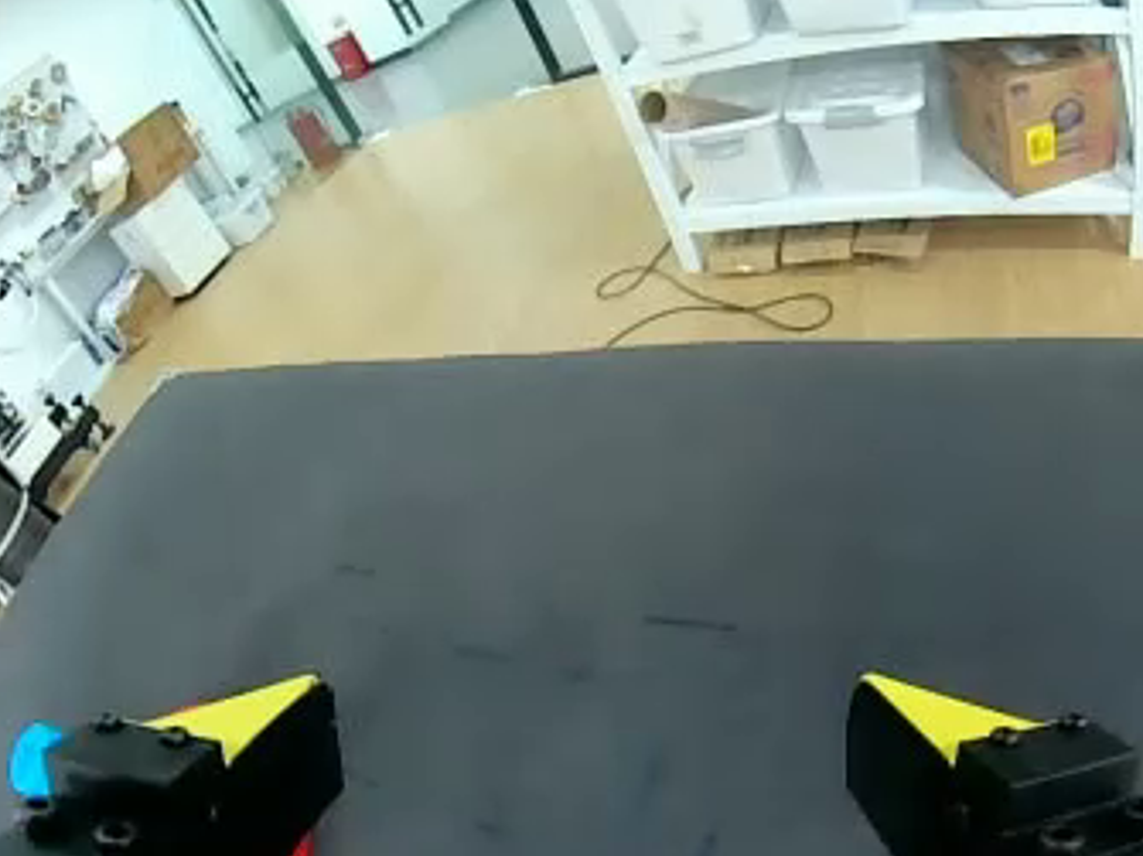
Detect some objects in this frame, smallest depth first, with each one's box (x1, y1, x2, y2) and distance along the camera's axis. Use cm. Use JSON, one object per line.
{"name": "cardboard box", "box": [945, 41, 1119, 198], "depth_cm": 109.5}
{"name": "white plastic storage bin", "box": [785, 55, 925, 194], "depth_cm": 127.5}
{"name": "white metal shelf", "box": [682, 136, 1136, 235], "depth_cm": 132.3}
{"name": "cardboard box", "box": [853, 218, 931, 263], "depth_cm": 145.4}
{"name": "white plastic storage bin", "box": [659, 65, 802, 205], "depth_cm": 145.5}
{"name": "cardboard box", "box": [781, 222, 853, 266], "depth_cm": 154.6}
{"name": "cardboard box", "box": [703, 228, 781, 276], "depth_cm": 169.1}
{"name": "cardboard box", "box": [119, 102, 198, 205], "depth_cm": 312.8}
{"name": "cardboard box", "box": [116, 273, 174, 351], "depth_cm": 335.0}

